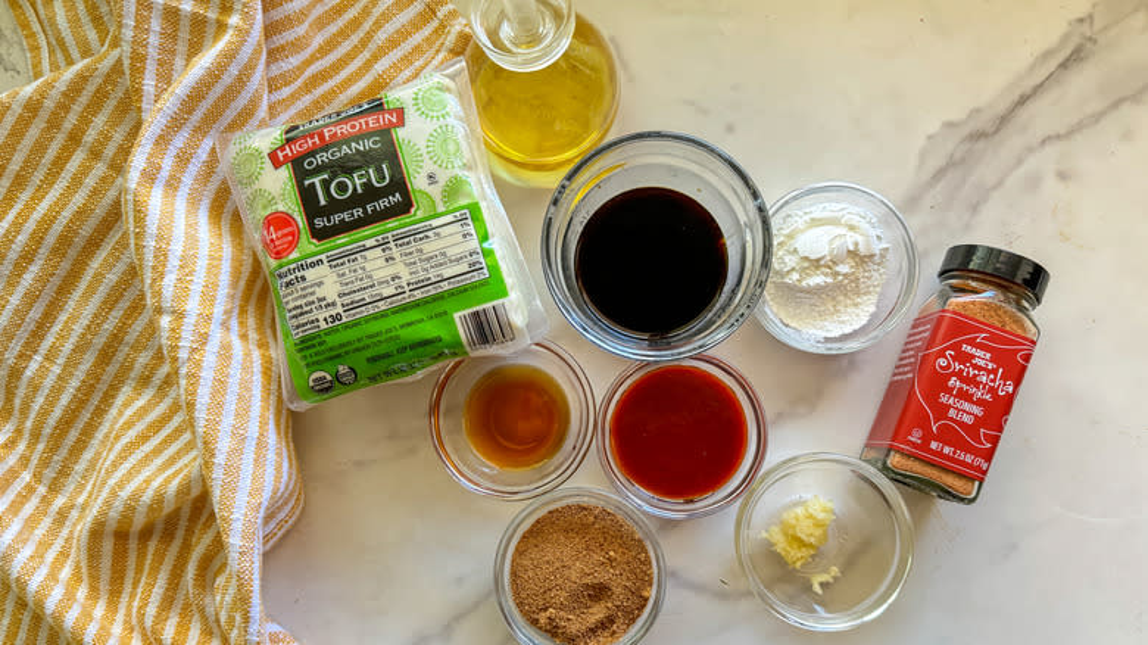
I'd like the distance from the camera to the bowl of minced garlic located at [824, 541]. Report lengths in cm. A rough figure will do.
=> 44 cm
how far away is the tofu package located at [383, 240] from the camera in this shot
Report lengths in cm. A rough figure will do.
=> 40 cm
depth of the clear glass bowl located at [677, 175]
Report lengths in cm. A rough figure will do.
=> 43 cm
